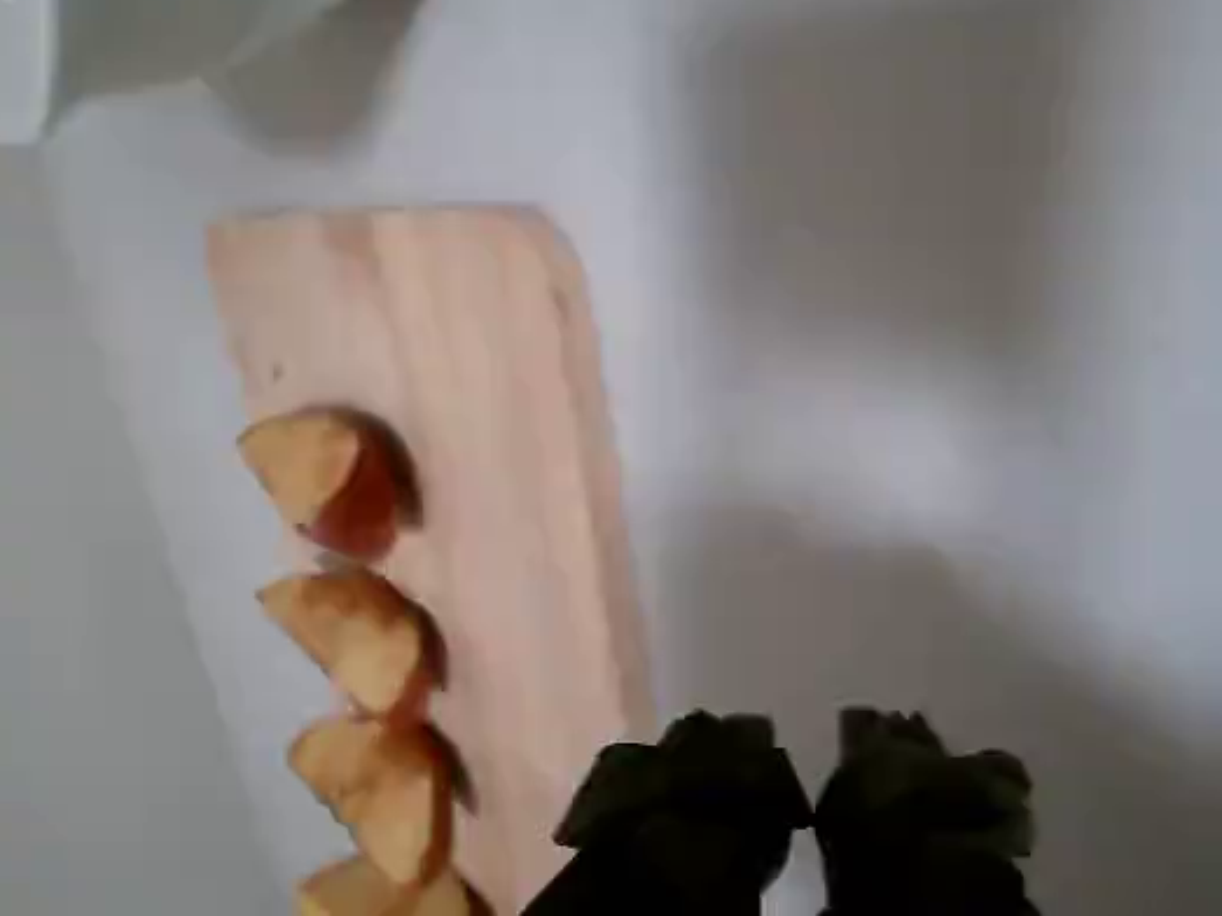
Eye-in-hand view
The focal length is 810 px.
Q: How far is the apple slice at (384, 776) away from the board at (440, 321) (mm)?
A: 93 mm
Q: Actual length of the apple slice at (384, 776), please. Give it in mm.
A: 37 mm
